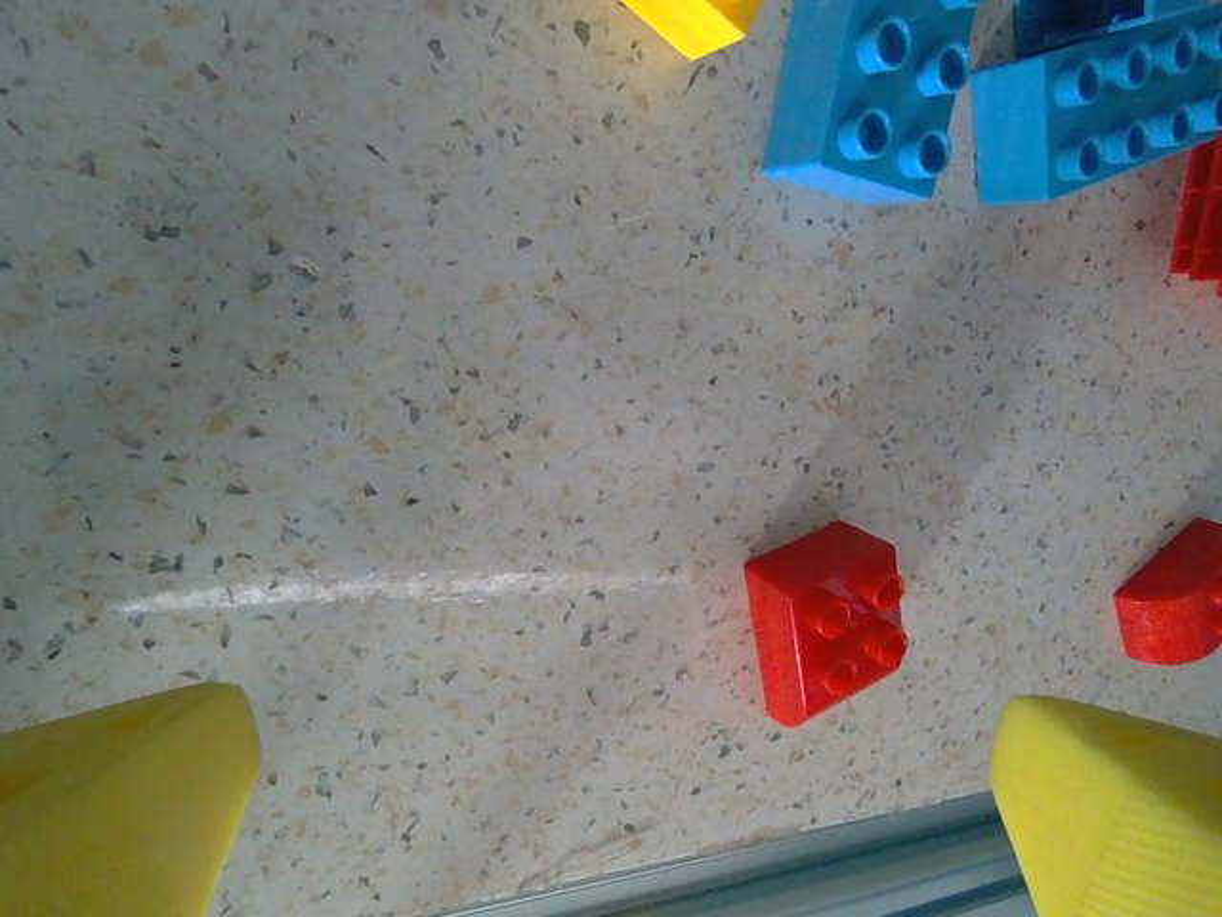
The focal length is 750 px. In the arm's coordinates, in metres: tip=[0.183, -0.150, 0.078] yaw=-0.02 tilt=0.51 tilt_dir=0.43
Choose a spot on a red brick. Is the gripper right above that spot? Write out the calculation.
Red brick: at (827, 621)
Where the gripper would land: (472, 545)
Offset right in the picture ≈ 0.074 m
Offset up in the picture ≈ -0.023 m
Picture right, in the arm's axes = (cos(yaw), sin(yaw)) = (cos(-0.02), sin(-0.02)) = (1.000, -0.020)
Picture up, in the arm's axes = (-sin(yaw), cos(yaw)) = (0.020, 1.000)
Move = offset right × picture right + offset up × picture up = 0.074 × (1.000, -0.020) + (-0.023) × (0.020, 1.000) = (0.074, -0.024) m
Goal = tip + move = (0.183, -0.150) + (0.074, -0.024) = (0.257, -0.174) m
Distance to move = √(0.074² + (-0.024)²) = 0.078 m
Lined up (within 0.02 m)? 0.078 ≥ 0.02, so no
